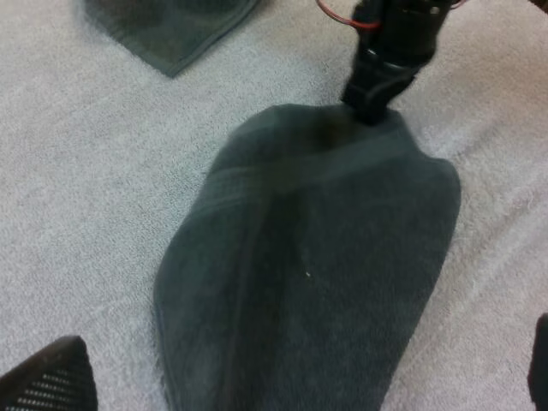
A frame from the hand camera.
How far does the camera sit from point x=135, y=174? 17.0 inches
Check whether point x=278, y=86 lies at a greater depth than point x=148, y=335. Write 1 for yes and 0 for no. 1
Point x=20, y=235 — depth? 15.5 inches
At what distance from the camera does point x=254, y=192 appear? 16.3 inches
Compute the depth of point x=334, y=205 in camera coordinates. 17.0 inches
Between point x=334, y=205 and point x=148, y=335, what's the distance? 6.9 inches
